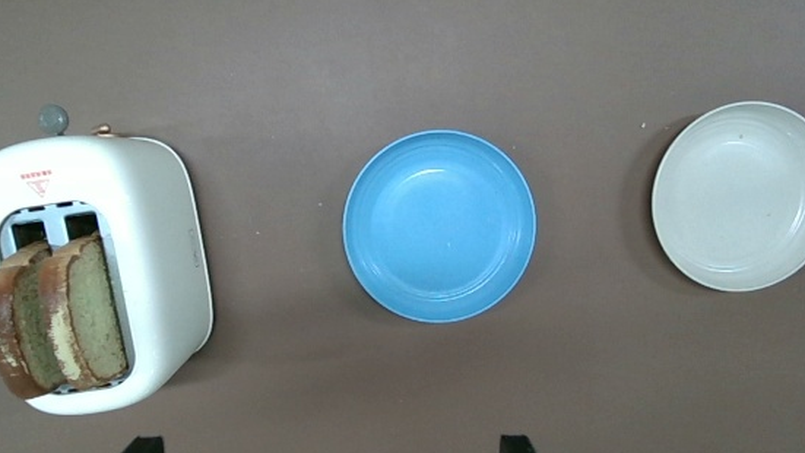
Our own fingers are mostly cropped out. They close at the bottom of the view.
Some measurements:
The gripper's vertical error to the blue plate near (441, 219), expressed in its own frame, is 3.9 centimeters up.
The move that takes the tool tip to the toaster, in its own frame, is 23.2 centimeters to the left, 7.2 centimeters up and 27.4 centimeters forward.
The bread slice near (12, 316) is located 32.1 centimeters from the end effector's fingertips.
